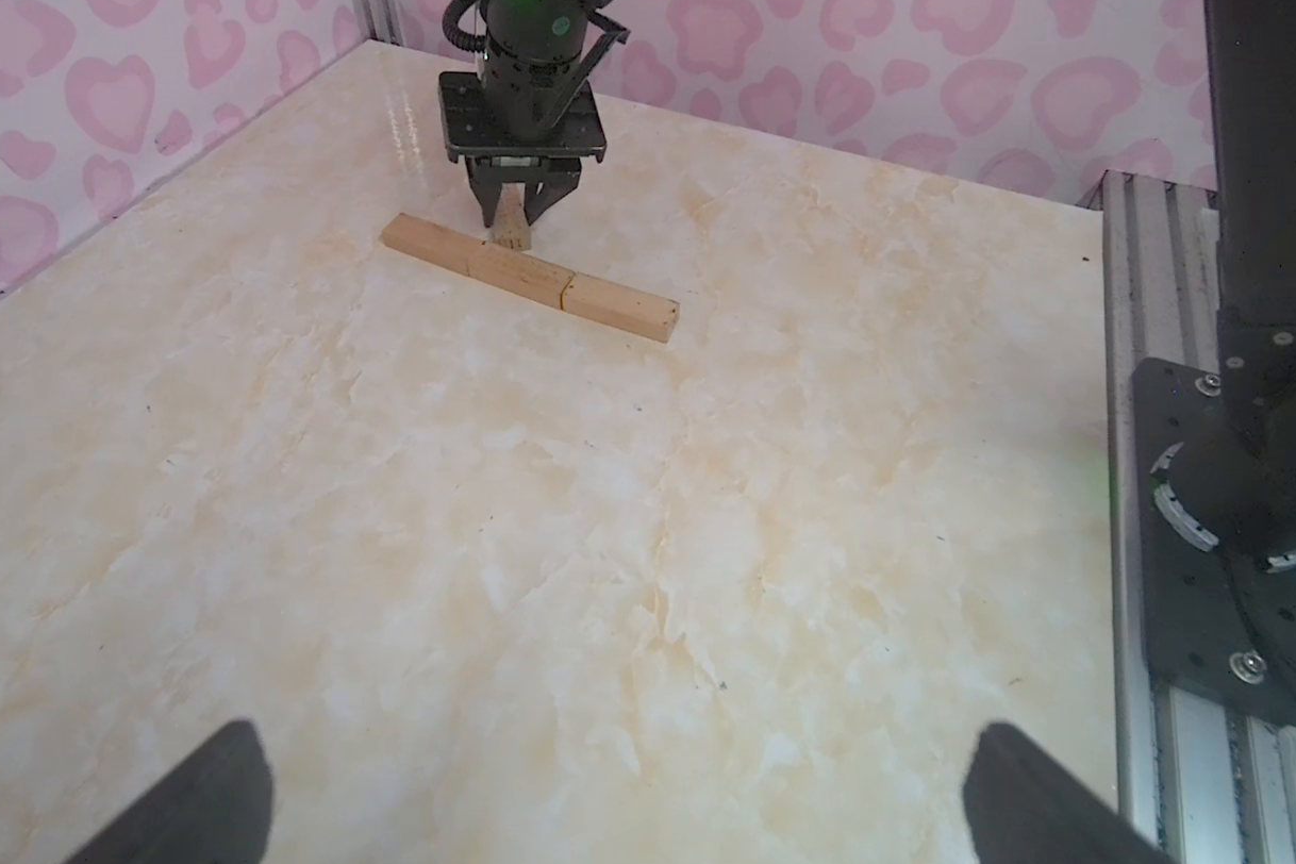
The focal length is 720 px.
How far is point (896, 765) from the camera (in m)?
0.308
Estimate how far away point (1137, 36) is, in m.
0.533
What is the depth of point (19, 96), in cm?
51.2
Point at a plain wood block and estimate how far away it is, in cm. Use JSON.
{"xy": [507, 269], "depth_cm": 49.8}
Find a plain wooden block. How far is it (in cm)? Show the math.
Position in the image: (642, 314)
Opposite edges: (566, 290), (675, 323)
Apparent size = √((675 - 566)² + (323 - 290)²) = 114 px
Actual size ≈ 7.7 cm
Depth = focal length × actual size / apparent size = 720 × 7.7 / 114 = 48.6 cm
